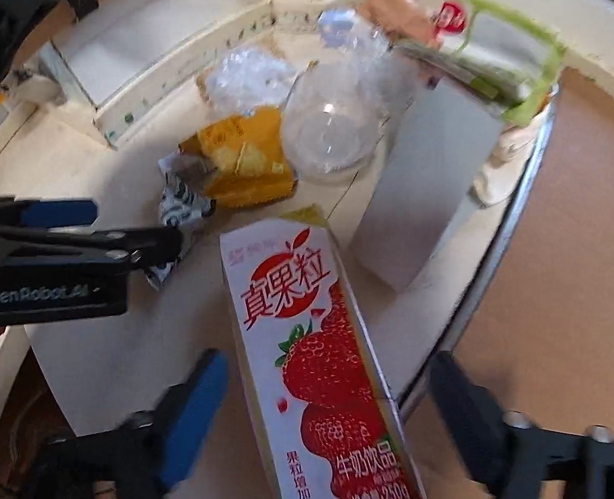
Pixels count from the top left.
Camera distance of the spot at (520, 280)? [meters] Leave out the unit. 0.138
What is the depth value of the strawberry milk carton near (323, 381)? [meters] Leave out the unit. 0.101
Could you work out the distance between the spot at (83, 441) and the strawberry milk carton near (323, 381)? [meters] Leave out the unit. 0.079
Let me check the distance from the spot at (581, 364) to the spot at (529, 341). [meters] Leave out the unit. 0.036
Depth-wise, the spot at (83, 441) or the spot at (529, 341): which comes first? spot at (83, 441)
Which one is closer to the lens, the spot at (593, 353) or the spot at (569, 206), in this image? spot at (593, 353)
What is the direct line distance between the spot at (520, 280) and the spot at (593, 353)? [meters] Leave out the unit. 0.060
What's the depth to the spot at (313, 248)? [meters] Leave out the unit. 0.128
